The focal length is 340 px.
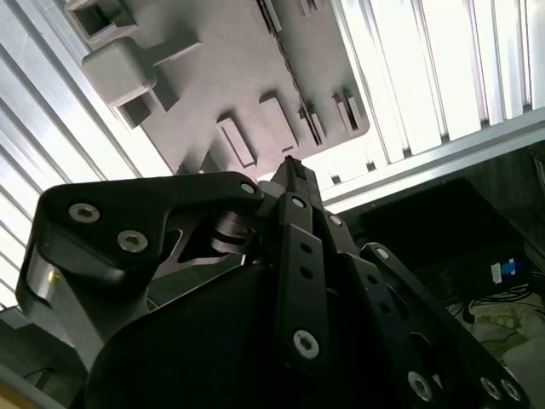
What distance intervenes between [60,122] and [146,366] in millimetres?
368

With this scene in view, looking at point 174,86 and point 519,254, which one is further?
point 519,254

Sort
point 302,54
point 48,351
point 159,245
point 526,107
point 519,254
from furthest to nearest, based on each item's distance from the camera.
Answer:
1. point 48,351
2. point 519,254
3. point 526,107
4. point 302,54
5. point 159,245

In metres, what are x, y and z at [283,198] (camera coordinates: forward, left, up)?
(0.124, -0.004, 0.001)

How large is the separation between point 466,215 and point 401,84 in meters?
0.964

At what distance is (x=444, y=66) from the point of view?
30.9 cm

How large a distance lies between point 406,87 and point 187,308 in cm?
31.8

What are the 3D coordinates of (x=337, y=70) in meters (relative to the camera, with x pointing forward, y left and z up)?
(0.307, -0.060, 0.120)

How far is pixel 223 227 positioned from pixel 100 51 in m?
0.129

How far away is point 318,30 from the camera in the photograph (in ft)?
0.953

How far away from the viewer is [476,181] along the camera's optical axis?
1.210 m

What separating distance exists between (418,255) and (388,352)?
1.132m

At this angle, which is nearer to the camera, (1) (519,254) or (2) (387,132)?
(2) (387,132)

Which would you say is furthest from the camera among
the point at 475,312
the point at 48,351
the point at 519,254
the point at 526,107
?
the point at 48,351

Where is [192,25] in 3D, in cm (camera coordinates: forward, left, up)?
(29.1, 6.9, 15.3)

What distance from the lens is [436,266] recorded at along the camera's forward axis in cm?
103.3

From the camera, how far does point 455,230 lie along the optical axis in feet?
3.571

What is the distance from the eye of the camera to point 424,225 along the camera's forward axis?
1.173m

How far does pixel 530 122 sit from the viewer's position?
0.335m

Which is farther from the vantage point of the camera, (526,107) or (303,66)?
(526,107)

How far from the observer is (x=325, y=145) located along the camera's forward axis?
0.345 m

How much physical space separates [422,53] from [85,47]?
30.9cm

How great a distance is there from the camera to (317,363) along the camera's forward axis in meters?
0.064
